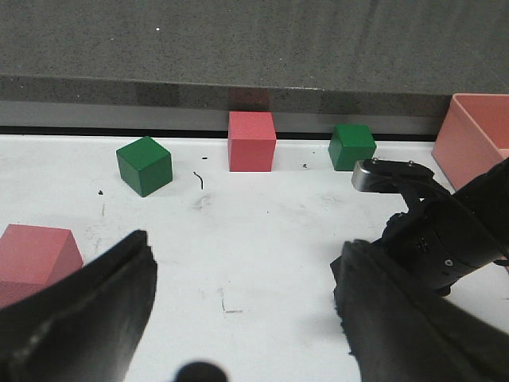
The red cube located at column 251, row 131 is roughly 6.1cm across.
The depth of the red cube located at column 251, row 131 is 51.6cm.
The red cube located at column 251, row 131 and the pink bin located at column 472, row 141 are 28.8cm apart.
